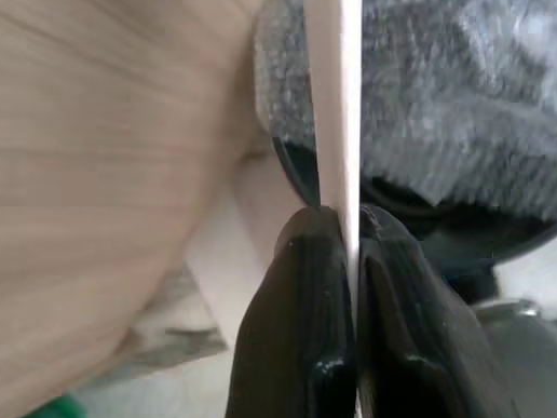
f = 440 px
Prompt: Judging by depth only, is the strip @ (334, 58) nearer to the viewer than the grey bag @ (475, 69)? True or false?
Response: True.

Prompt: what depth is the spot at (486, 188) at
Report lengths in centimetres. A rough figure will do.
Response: Roughly 31 centimetres from the viewpoint.

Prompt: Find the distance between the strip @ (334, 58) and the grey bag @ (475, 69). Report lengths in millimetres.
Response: ~232 millimetres

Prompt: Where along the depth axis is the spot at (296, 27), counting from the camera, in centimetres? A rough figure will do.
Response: Close to 34 centimetres.

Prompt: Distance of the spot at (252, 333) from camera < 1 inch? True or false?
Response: False.

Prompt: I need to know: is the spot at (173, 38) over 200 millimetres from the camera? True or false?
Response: True.

